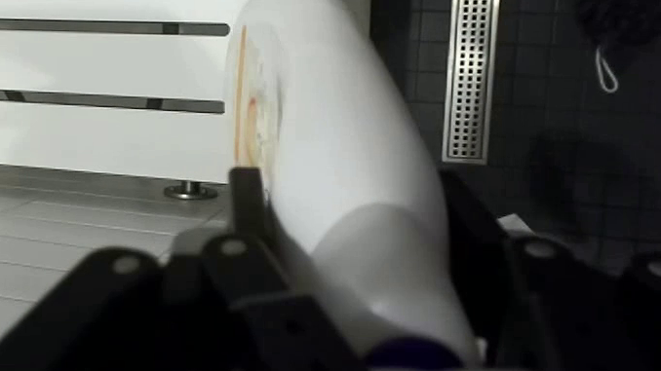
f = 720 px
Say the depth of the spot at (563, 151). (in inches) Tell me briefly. The spot at (563, 151) lies at roughly 50 inches from the camera.
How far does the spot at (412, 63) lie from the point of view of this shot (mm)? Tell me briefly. Along the camera's viewing axis, the spot at (412, 63) is 1284 millimeters out.
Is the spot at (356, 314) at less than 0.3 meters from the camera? Yes.
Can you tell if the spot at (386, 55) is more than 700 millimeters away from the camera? Yes.
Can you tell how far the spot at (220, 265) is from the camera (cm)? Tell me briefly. The distance from the camera to the spot at (220, 265) is 12 centimeters.
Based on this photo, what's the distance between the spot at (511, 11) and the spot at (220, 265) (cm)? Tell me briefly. Straight-line distance, the spot at (511, 11) to the spot at (220, 265): 121 centimeters.
